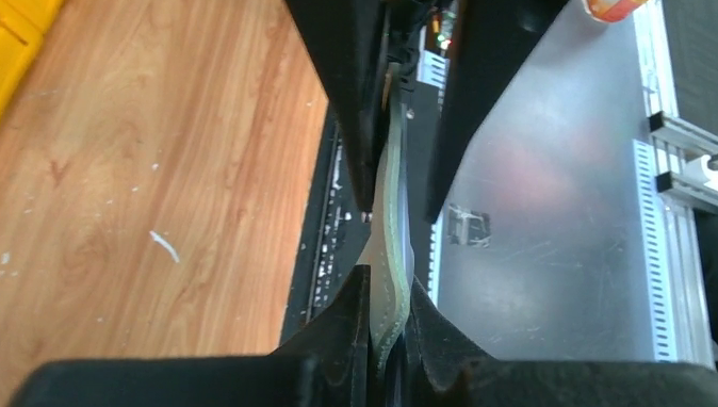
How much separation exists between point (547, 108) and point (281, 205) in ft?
1.348

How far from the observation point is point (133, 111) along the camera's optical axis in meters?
0.423

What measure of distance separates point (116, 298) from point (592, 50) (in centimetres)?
74.2

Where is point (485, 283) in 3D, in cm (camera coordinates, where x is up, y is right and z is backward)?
(-9.0, 14.1, -50.1)

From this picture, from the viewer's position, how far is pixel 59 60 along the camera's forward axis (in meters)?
0.414

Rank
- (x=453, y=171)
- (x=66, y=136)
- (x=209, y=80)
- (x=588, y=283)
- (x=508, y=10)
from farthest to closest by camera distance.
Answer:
(x=588, y=283) → (x=209, y=80) → (x=66, y=136) → (x=453, y=171) → (x=508, y=10)

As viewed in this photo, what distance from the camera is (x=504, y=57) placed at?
96 millimetres

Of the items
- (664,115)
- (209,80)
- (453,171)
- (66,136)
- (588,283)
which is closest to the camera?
(453,171)

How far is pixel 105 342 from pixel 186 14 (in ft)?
1.031

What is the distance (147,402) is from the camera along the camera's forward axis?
0.033m

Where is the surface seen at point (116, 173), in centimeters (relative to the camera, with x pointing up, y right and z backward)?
(2.5, -20.2, -40.1)

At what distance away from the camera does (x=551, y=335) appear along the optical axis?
1.684ft

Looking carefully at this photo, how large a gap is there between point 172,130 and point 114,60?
80 millimetres

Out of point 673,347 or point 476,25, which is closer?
point 476,25

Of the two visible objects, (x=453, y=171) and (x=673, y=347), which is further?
(x=673, y=347)

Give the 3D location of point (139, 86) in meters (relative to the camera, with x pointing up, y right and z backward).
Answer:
(0.104, -0.196, -0.431)

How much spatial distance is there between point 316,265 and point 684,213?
1.990ft

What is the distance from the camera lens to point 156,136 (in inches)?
16.65

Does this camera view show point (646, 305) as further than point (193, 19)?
Yes

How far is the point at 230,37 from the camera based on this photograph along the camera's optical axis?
483mm

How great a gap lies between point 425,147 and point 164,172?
272 mm

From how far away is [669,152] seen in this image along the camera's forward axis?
0.719 meters

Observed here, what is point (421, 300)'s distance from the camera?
11.3 centimetres
